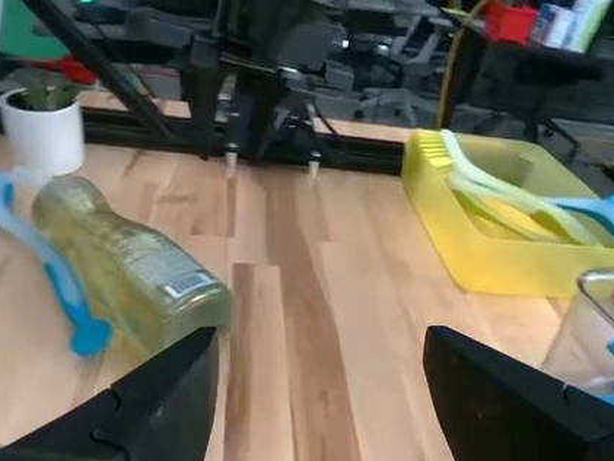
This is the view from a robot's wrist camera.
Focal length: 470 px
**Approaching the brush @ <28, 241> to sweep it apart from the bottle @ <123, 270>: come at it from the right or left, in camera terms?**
Right

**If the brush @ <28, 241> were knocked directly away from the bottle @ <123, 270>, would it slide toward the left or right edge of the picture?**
Left

